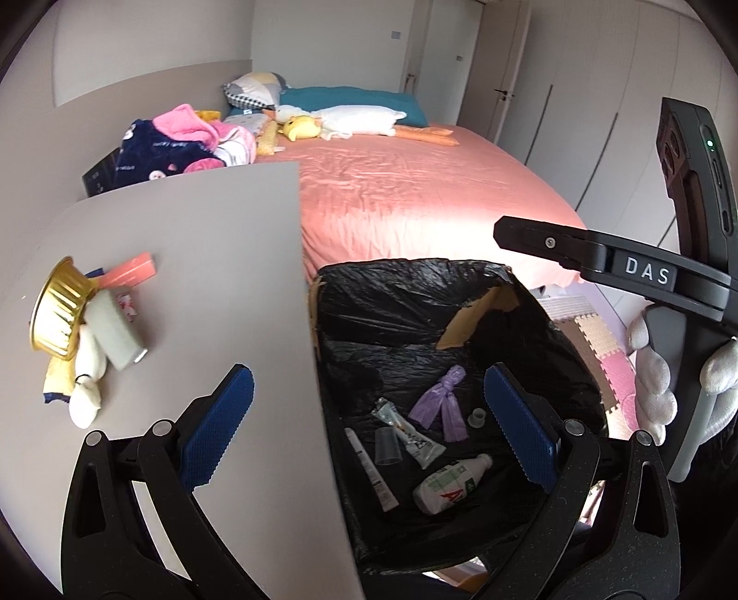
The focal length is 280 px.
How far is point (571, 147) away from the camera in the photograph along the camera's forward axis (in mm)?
1606

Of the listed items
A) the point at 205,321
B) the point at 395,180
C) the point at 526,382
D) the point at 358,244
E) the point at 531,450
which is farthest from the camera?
the point at 395,180

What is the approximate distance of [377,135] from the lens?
58.34 inches

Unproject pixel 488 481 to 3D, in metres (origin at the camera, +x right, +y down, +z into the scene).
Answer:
(0.187, 0.295, 0.347)

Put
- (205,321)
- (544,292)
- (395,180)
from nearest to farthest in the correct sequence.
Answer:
(205,321), (395,180), (544,292)

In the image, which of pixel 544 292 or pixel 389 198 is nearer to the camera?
pixel 389 198

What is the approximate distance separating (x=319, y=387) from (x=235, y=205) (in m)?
0.26

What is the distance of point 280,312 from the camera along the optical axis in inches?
8.57

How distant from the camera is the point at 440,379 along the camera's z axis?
48.3 centimetres

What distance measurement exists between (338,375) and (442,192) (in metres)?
0.89

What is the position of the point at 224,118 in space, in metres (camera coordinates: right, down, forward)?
(-0.909, -1.097, 1.361)

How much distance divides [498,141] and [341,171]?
7.292 ft

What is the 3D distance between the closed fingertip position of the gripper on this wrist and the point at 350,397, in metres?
0.34

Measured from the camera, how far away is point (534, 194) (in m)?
1.21

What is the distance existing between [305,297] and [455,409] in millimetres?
354

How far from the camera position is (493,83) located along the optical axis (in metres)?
2.07

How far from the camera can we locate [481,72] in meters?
2.18

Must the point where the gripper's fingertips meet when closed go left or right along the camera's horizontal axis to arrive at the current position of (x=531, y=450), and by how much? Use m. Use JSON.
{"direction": "right", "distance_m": 0.048}

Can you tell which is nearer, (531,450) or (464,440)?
(531,450)

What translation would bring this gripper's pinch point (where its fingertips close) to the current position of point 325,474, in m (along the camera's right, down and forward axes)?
(-0.026, 0.071, 0.010)

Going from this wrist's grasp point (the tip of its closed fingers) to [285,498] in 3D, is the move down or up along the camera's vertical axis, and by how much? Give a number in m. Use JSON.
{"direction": "down", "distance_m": 0.082}

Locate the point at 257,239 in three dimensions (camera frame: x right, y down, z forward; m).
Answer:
(-0.117, -0.057, 0.276)

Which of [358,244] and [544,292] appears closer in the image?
[358,244]

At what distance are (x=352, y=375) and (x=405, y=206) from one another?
66.9 cm

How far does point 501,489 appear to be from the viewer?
32.5 cm

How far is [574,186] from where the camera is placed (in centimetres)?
168.1

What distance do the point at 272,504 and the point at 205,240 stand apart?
0.26 m
